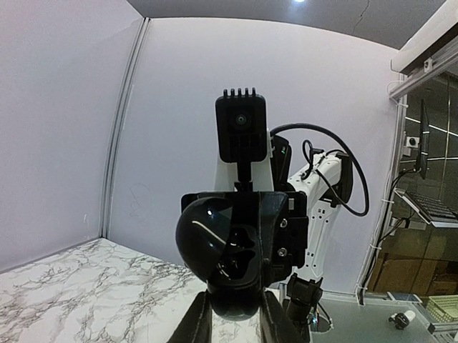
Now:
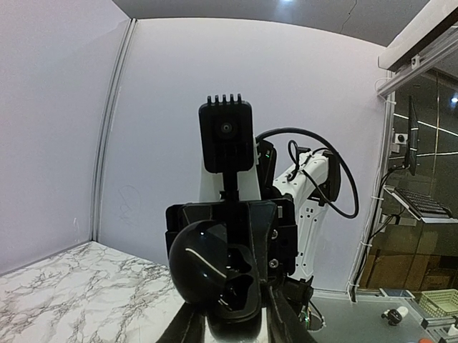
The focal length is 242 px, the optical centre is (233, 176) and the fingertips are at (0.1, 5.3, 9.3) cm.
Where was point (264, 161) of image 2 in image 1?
[279, 157]
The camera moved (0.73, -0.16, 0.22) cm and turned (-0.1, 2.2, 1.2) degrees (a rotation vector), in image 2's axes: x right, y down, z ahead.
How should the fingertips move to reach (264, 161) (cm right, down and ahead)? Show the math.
In image 1: (279, 157)
Lens distortion: small
Corrected for the turn = (279, 157) rotated by (0.1, -2.2, -1.2) degrees = (269, 156)
Shift in x = 269 - 264 = 5 px, too small to triangulate
Depth by eye ≈ 25.7 cm
Right of the camera = (x - centre x) * depth / focal length = (264 - 233) * 25.7 / 242 = 3.3 cm
Down from the camera = (y - centre y) * depth / focal length = (161 - 176) * 25.7 / 242 = -1.6 cm
From the fingertips = (right, down, depth) - fingertips = (3.3, -1.6, 25.7) - (0.1, 5.3, 9.3) = (3.2, -6.9, 16.4) cm
Between the fingers? no
